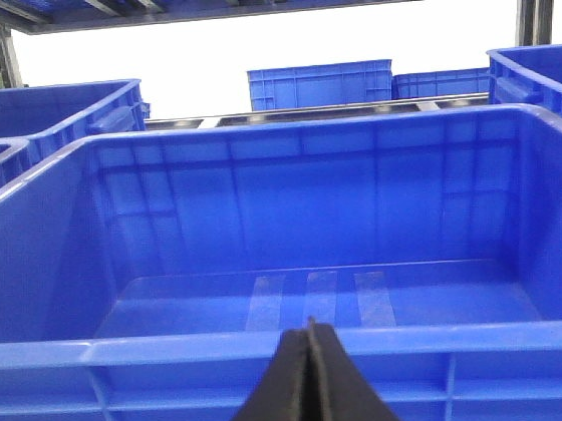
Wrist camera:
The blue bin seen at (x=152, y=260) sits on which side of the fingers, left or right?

Left

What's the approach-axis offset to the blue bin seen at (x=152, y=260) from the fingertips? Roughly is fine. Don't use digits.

Fifteen inches

